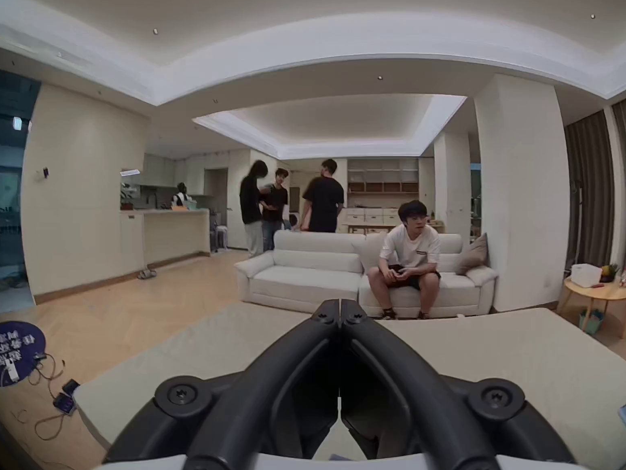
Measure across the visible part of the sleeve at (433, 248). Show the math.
True span: about 26.6 cm
Opposite edges: (432, 263), (436, 231)
Span in the image = sqrt((436 - 432)^2 + (263 - 231)^2) = 32 px
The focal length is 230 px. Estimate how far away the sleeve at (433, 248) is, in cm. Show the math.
Distance from the camera = focal length * true span / span in the image = 230 * 26.6 / 32 = 191.2 cm
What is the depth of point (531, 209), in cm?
163.5
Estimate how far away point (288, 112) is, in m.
3.825
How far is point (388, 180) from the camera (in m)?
5.886
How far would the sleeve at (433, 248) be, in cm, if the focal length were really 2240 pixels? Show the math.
Distance from the camera = focal length * true span / span in the image = 2240 * 26.6 / 32 = 1862.0 cm
